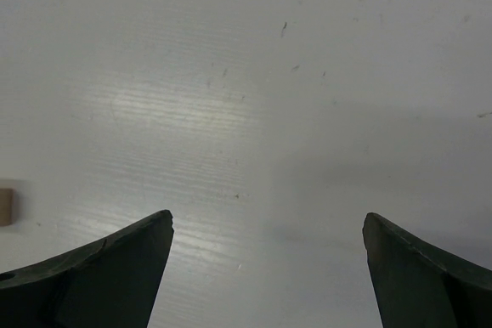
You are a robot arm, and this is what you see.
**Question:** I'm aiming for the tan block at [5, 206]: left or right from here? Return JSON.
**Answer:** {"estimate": "left"}

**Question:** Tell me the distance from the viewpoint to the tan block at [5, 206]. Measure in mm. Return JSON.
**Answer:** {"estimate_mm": 258}

